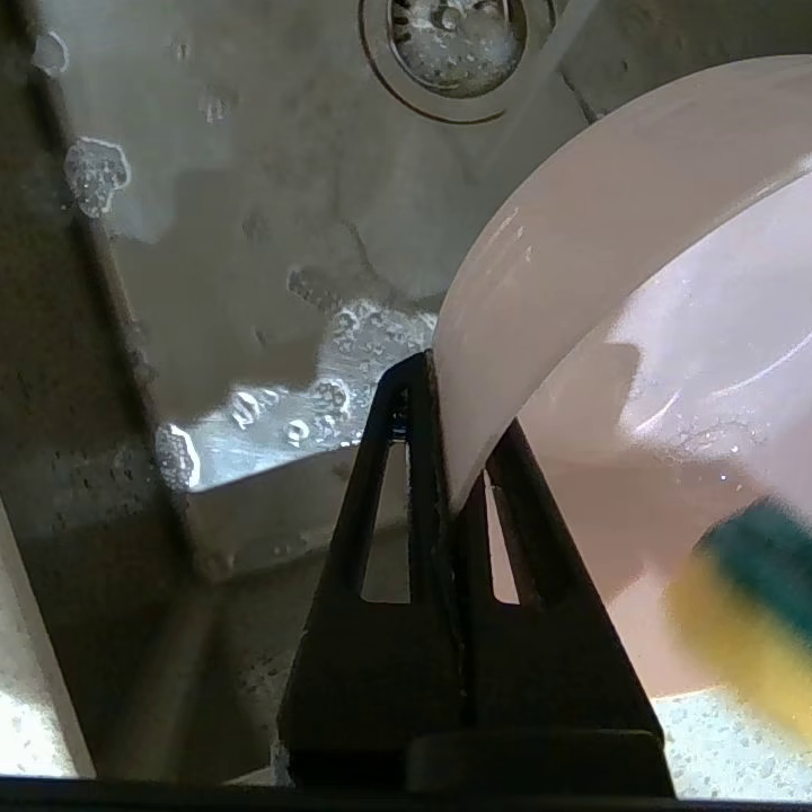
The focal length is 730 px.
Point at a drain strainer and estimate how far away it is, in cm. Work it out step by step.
Position in the image: (447, 44)
Opposite edges: (393, 49), (523, 49)
Span in pixels = 523 - 393 = 130 px
Physical span: about 8.2 cm
Distance from the camera = focal length * physical span / span in pixels = 730 * 8.2 / 130 = 46.0 cm
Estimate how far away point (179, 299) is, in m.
0.414
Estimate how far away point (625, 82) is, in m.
0.459
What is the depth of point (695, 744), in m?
0.232
